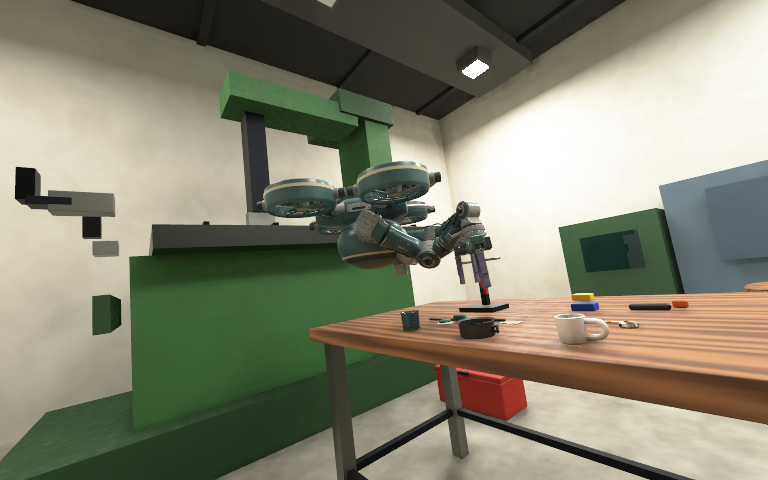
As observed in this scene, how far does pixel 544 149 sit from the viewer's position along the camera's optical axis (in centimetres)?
497.3

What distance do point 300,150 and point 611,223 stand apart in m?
4.237

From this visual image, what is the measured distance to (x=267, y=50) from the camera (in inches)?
164.53

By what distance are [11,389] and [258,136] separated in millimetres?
2885

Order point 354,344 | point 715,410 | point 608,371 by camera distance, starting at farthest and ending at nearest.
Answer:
point 354,344 > point 608,371 > point 715,410

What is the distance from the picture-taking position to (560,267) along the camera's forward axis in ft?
15.818

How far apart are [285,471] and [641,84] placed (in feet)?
18.315

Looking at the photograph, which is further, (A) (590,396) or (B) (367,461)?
(A) (590,396)

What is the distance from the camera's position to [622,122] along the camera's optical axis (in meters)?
4.166

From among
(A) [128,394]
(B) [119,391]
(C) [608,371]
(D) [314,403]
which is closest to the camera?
(C) [608,371]

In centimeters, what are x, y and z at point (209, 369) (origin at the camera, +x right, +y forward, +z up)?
(-105.0, 185.2, -77.9)

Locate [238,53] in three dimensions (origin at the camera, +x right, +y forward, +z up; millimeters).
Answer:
(-1969, 4167, 2524)

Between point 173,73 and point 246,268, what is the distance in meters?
3.117

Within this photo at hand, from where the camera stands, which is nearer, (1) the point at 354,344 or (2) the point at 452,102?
(1) the point at 354,344

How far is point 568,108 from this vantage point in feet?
15.365

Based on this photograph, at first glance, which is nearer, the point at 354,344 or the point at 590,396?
the point at 354,344

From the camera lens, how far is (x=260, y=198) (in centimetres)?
247.4

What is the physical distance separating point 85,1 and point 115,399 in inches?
156.02

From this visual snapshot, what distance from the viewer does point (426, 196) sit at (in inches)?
237.19

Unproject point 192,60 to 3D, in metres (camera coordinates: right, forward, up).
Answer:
(-2.376, 3.820, 2.228)

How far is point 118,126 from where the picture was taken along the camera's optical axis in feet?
10.666

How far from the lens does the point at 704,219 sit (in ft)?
10.606

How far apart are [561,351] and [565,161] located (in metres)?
5.061
